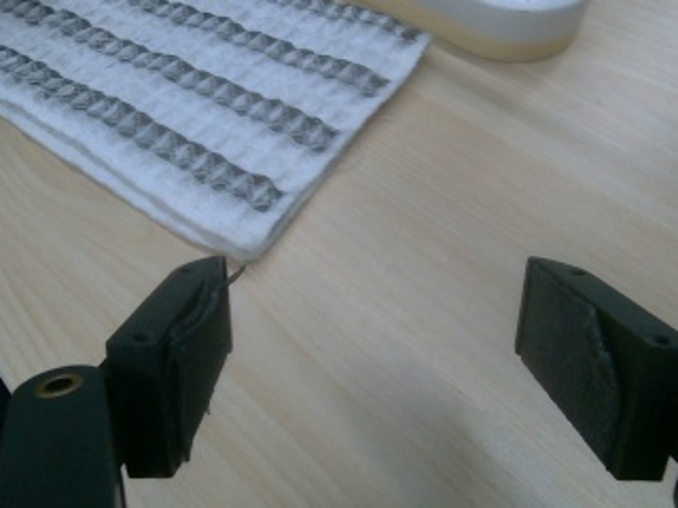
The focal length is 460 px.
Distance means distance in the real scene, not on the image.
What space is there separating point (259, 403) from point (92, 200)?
0.351 ft

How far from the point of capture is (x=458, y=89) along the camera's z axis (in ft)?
0.663

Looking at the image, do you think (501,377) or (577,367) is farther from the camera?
(501,377)

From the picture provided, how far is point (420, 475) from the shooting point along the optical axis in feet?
0.408

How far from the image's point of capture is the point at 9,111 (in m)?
0.207

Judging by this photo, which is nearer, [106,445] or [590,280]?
[106,445]

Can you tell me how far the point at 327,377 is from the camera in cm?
13.9

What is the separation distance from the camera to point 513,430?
0.129 m

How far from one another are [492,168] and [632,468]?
12.9 cm

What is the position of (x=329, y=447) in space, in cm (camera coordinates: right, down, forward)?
(-0.3, 5.4, 12.9)

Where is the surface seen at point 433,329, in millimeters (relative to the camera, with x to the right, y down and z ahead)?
(30, 24, 146)

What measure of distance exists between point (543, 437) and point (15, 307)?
0.568ft

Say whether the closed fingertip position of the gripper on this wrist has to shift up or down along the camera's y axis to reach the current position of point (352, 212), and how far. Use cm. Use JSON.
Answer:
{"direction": "up", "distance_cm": 2.2}

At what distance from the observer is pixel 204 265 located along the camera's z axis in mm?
90

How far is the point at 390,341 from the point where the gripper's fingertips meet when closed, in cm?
3.9

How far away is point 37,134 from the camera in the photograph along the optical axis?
198mm

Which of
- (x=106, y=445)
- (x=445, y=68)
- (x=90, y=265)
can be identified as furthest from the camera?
(x=445, y=68)

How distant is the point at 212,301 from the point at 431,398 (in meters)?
0.080

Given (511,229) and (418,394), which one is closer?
(418,394)

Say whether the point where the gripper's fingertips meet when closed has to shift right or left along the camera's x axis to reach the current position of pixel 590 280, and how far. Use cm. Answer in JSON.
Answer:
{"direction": "right", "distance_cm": 3.8}

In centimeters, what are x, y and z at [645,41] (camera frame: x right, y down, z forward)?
(14.2, -9.9, 21.5)

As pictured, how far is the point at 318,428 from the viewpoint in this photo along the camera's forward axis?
5.19 inches

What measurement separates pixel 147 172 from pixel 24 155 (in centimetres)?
6.0

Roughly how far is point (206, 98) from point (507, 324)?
0.508 ft

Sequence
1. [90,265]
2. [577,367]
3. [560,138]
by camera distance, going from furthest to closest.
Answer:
[560,138], [90,265], [577,367]

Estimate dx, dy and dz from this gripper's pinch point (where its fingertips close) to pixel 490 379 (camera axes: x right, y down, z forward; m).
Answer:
(0.038, 0.031, 0.025)

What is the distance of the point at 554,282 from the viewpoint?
0.084 metres
